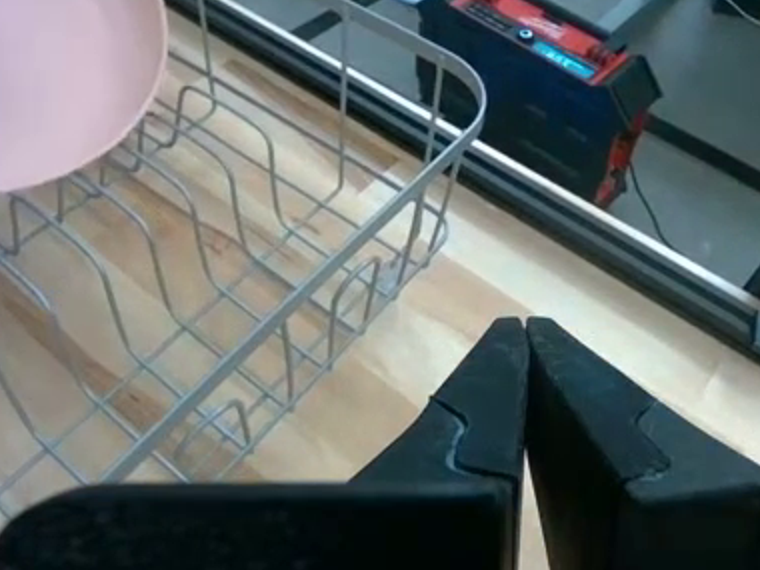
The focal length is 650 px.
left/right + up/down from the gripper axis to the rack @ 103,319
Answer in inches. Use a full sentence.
The in-plane displacement from the gripper axis to the rack @ 103,319 amounts to 8.8 inches left and 4.7 inches down.
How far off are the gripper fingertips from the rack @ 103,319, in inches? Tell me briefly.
Straight-line range from the fingertips to the rack @ 103,319: 13.4 inches.
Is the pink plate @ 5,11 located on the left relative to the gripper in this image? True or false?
True
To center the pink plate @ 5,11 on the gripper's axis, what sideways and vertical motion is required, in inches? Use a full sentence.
The sideways and vertical offset from the gripper's axis to the pink plate @ 5,11 is 9.2 inches left and 1.8 inches up.
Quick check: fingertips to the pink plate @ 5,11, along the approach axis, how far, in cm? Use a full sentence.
To be level with the pink plate @ 5,11, the gripper must still advance 22.2 centimeters.
